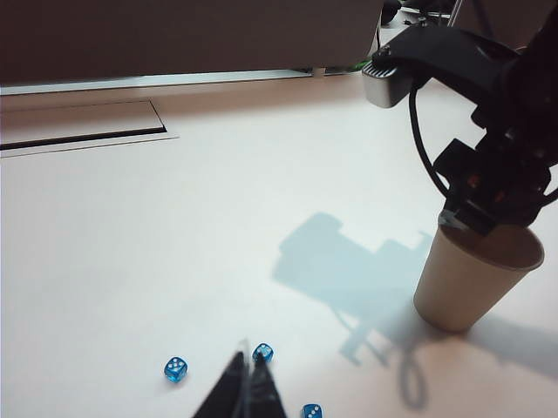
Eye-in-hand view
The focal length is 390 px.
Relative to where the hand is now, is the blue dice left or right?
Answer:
left
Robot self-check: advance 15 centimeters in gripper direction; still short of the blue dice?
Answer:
no
